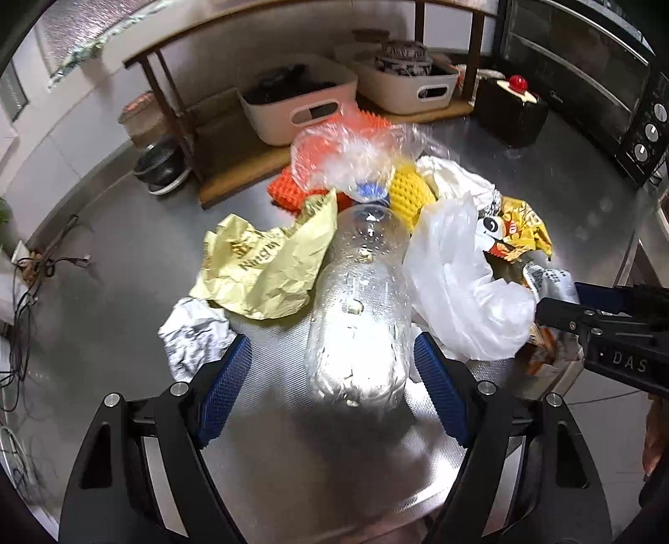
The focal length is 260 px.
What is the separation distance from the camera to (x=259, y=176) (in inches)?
10.58

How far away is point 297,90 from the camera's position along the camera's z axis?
1.039 ft

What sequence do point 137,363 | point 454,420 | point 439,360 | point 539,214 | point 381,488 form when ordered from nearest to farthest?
point 454,420, point 439,360, point 381,488, point 137,363, point 539,214

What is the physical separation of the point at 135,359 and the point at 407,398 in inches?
9.64

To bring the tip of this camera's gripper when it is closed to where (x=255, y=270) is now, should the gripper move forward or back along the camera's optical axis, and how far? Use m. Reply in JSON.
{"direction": "forward", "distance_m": 0.036}

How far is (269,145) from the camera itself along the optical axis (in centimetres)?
29.1

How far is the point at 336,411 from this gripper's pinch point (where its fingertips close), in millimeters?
70

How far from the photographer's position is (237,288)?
167 mm

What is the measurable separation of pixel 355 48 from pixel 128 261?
453 millimetres

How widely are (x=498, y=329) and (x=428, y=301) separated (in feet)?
0.153

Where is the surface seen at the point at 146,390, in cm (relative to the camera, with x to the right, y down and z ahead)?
(-17.1, 10.9, 16.8)

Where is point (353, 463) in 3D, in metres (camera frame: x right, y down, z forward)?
(0.013, 0.133, 0.141)

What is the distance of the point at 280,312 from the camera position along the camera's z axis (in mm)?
159

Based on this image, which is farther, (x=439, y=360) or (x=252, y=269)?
(x=252, y=269)

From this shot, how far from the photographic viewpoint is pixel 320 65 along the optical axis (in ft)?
1.010

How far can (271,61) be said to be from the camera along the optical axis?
1.065 feet

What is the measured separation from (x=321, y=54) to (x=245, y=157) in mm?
280

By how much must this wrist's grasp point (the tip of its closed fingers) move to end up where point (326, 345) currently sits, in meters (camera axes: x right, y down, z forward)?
(-0.004, 0.005, 0.002)

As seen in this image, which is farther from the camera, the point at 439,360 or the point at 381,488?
the point at 381,488

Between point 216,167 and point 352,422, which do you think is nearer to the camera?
point 352,422

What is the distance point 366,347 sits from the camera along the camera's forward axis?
0.128 m

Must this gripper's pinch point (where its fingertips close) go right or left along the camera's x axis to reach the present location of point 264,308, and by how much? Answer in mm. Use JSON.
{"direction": "left", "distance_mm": 42}

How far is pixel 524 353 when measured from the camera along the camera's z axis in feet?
0.533

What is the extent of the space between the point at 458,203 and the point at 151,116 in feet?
1.268

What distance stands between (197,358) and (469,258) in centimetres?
19.4

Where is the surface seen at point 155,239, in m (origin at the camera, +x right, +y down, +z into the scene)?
(-0.211, -0.036, 0.248)

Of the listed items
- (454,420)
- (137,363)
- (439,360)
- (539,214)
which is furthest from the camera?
(539,214)
